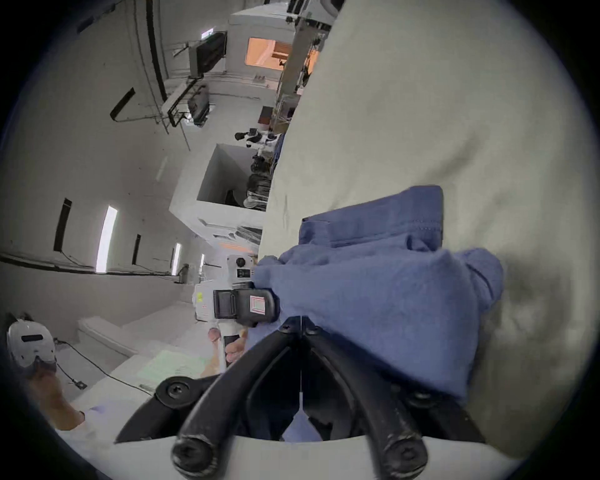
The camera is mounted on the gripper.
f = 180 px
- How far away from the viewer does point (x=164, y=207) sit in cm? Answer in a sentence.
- That's 640 cm.
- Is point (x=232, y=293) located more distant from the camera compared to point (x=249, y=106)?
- no
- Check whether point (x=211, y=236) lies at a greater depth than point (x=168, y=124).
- yes
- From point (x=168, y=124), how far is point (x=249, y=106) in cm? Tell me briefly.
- Estimated: 278 cm.
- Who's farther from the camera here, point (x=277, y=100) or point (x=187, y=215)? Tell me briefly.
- Point (x=187, y=215).
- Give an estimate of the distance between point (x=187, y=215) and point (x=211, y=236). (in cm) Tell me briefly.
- Estimated: 231 cm.
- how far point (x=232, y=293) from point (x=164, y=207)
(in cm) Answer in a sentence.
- They're about 874 cm apart.
